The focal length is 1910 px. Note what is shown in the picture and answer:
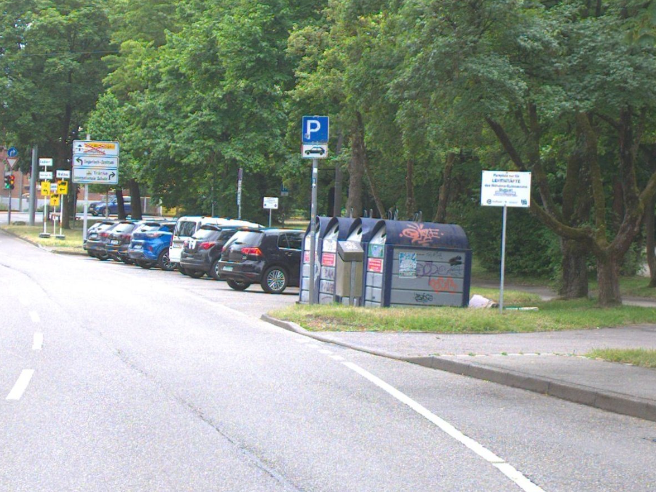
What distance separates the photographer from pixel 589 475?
38.8ft

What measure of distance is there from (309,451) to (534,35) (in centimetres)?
1689

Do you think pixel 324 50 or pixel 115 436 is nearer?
pixel 115 436

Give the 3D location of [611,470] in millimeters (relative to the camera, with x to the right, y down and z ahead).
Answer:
(1790, 1410, 12152)

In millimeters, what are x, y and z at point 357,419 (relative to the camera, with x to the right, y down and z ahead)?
(228, 1348, 15001)

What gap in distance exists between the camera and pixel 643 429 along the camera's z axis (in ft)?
47.6

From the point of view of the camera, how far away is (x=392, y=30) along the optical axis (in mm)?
38176

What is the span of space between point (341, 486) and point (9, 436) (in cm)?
332

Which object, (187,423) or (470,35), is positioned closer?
(187,423)

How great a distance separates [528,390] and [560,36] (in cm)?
1256

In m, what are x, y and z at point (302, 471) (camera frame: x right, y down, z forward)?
(-0.16, 1.38, 11.81)

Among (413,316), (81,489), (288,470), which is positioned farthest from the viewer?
(413,316)

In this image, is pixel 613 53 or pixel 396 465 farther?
pixel 613 53

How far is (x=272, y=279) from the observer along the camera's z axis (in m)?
41.7

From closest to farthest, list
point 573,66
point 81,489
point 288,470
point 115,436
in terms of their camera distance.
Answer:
point 81,489
point 288,470
point 115,436
point 573,66

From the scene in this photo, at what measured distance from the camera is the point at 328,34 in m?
50.0

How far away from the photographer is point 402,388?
17707mm

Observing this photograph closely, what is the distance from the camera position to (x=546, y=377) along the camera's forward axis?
1757 cm

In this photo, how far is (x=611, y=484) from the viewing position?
37.6 feet

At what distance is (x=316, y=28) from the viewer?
5404 centimetres

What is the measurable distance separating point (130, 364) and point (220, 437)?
647 centimetres

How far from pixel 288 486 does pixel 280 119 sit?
197 ft

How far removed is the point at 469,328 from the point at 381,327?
3.94 ft
